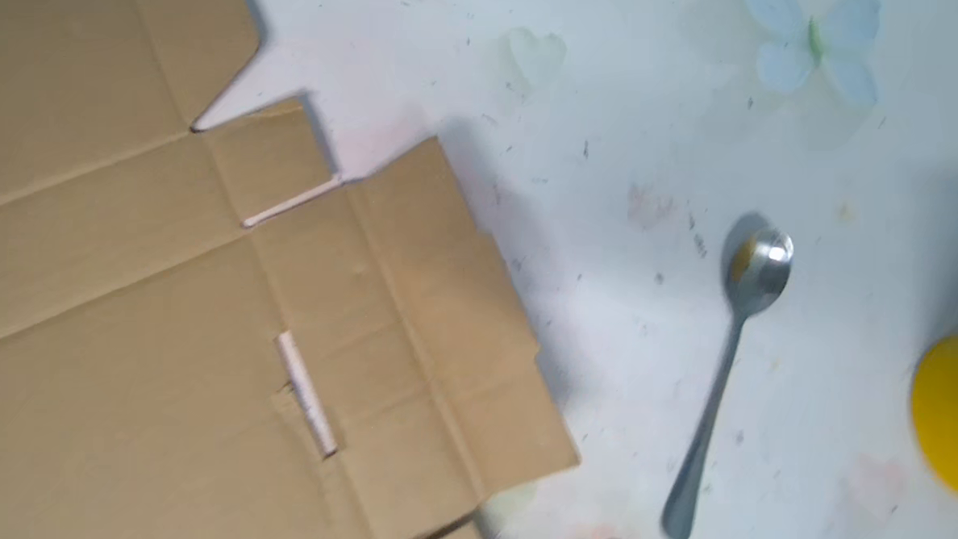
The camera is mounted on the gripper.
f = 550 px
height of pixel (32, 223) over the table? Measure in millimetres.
0 mm
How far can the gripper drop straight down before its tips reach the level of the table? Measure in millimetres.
173 mm
